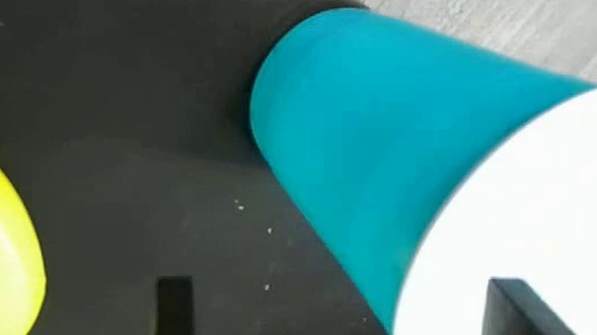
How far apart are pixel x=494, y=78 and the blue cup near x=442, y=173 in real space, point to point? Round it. Approximately 3 cm
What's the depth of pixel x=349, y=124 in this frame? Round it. Approximately 24 cm
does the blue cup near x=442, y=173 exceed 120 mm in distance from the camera Yes
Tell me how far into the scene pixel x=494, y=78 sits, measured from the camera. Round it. Approximately 22 cm
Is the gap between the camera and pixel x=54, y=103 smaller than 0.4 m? Yes
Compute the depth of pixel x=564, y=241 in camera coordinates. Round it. Approximately 22 cm
